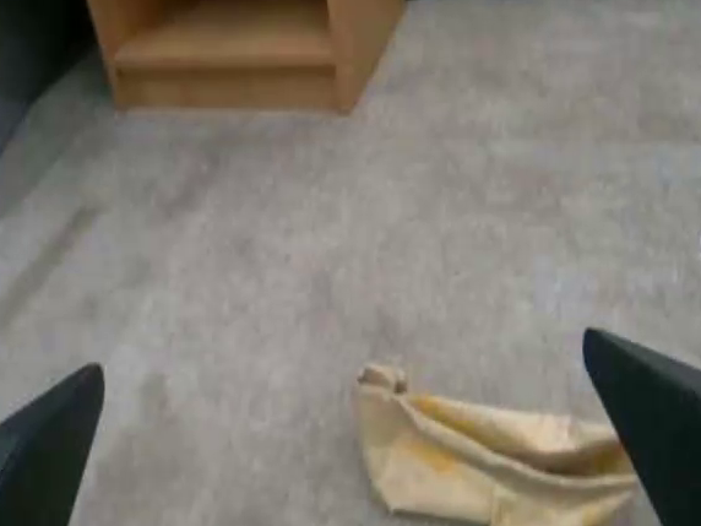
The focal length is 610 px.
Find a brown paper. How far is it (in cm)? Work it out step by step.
Position in the image: (541, 478)
Opposite edges: (361, 443), (613, 512)
Size in the image = sqrt((613 - 361)^2 + (512 - 443)^2) = 261 px
Physical size: about 16.4 cm
Distance from the camera = focal length * physical size / size in the image = 610 * 16.4 / 261 = 38.3 cm
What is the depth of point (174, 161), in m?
0.829
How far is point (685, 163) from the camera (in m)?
0.618
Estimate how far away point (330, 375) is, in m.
0.533
